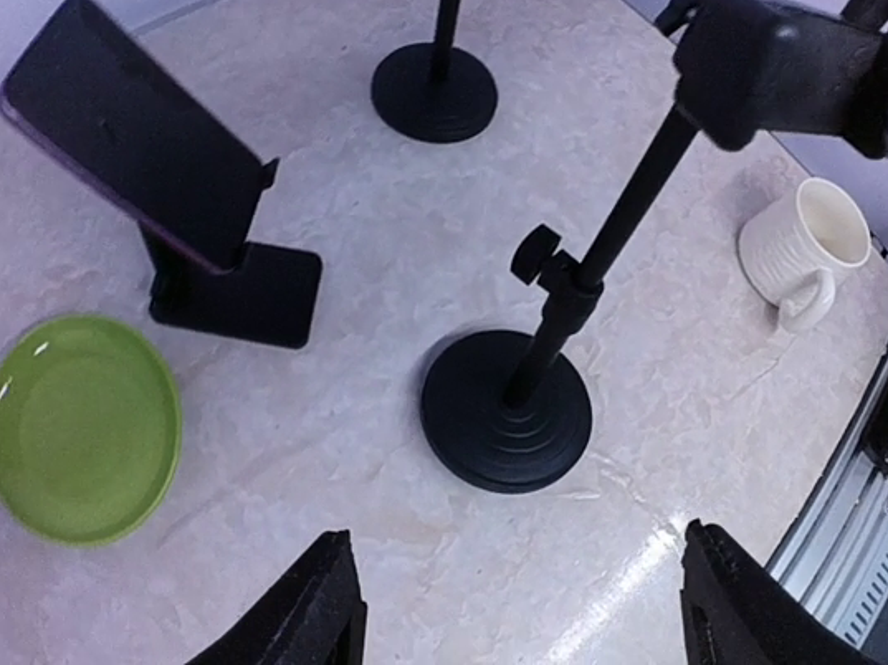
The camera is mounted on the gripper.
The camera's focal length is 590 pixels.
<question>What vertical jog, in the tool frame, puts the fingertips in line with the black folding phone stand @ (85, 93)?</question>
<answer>up: 6.9 cm</answer>
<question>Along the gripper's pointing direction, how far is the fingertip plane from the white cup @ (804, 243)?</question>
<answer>roughly 33.8 cm</answer>
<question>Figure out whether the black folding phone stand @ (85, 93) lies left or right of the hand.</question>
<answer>left</answer>
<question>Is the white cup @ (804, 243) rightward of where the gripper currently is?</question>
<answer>yes</answer>
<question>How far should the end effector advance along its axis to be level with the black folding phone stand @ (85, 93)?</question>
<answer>roughly 14.3 cm</answer>
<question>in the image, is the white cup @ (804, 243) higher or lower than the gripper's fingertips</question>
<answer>higher</answer>
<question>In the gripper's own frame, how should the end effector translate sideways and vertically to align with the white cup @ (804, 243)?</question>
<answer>right: 23.7 cm, down: 8.6 cm</answer>
